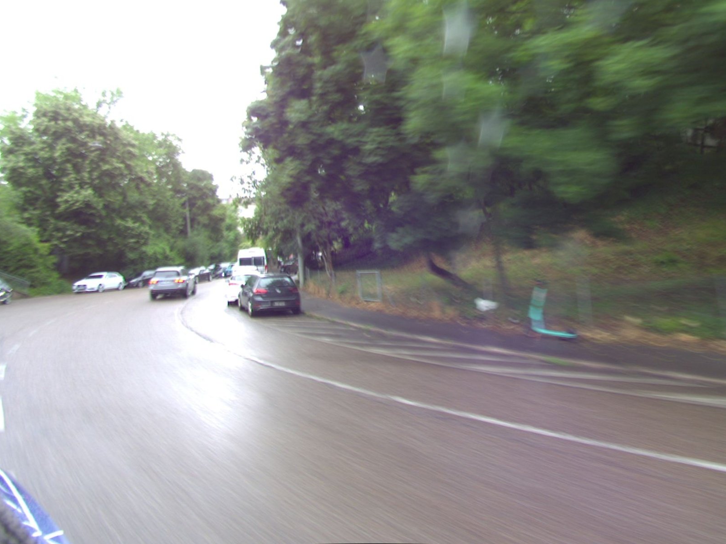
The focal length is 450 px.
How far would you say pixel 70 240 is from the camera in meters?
36.5

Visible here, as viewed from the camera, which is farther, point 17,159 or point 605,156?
point 17,159

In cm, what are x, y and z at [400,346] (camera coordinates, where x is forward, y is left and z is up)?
(1051, -89, -168)

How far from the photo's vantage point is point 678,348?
7.77m

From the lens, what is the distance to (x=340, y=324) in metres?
13.6

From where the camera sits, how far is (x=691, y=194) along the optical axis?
19.7 meters

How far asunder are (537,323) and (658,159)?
4.36 metres

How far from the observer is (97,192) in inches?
1520

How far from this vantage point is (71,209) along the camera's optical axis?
35.8 meters

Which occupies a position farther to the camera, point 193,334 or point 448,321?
point 193,334

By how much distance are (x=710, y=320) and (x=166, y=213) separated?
59.4 meters

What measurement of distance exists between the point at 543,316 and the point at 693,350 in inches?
105

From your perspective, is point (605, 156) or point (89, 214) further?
point (89, 214)

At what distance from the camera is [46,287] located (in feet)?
113

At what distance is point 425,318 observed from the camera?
42.4ft

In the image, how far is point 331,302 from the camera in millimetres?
18706

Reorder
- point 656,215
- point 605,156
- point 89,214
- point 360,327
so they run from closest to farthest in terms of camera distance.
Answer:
point 605,156 < point 360,327 < point 656,215 < point 89,214

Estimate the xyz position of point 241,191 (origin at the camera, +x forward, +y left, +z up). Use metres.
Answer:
(22.98, 6.11, 3.95)

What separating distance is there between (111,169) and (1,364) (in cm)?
3476

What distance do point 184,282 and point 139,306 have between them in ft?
8.43

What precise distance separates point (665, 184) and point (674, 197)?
1374 cm

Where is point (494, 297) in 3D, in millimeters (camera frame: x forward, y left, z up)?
(13350, -3909, -735)

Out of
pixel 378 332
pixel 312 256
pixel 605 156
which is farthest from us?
pixel 312 256
